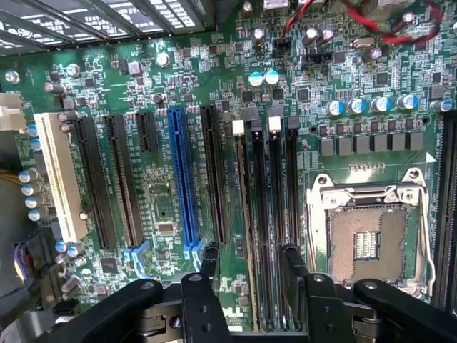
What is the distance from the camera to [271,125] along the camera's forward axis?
0.512 feet

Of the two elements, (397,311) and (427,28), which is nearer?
(397,311)

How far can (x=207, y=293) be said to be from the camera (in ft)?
0.307

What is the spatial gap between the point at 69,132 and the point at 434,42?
22.9 centimetres

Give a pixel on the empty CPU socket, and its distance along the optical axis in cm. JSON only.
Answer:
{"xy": [368, 239], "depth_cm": 18.5}

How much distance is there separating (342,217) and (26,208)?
0.719 ft

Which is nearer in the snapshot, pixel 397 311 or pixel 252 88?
pixel 397 311

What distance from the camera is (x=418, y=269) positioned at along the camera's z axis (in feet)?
0.614

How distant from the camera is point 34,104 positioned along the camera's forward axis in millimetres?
183

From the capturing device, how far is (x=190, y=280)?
104 millimetres

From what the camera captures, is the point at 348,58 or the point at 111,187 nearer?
the point at 348,58

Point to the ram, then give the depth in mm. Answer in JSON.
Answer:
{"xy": [246, 215], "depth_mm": 185}

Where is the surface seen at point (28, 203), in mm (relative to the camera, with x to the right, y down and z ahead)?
(-135, 19, 189)

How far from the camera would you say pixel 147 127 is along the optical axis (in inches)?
6.74

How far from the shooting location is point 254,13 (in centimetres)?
16.0

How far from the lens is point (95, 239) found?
20.3cm

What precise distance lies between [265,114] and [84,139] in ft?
0.373

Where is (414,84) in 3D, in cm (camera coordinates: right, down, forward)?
(10.9, -5.3, 16.3)

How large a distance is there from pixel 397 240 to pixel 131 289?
16.8cm
